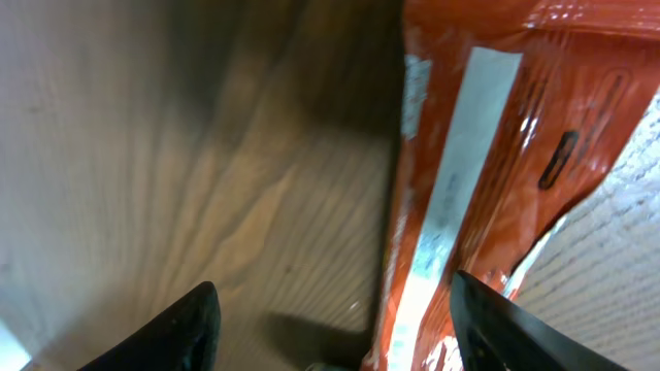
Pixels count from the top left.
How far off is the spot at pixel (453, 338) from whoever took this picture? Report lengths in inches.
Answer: The distance from the camera to the spot at pixel (453, 338) is 5.3 in.
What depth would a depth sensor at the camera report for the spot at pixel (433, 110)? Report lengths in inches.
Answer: The range from the camera to the spot at pixel (433, 110) is 3.5 in.
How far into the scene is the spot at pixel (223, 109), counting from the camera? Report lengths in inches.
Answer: The spot at pixel (223, 109) has a depth from the camera of 4.7 in.
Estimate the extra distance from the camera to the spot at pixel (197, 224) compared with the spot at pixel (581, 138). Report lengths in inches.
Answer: Measured from the camera, the spot at pixel (197, 224) sits behind the spot at pixel (581, 138) by 3.4 in.
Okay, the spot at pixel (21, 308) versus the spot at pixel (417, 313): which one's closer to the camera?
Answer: Of the spot at pixel (21, 308) and the spot at pixel (417, 313), nearest the camera position is the spot at pixel (417, 313).
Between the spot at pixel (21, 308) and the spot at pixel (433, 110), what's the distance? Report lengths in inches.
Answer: A straight line from the spot at pixel (21, 308) to the spot at pixel (433, 110) would be 22.7 in long.
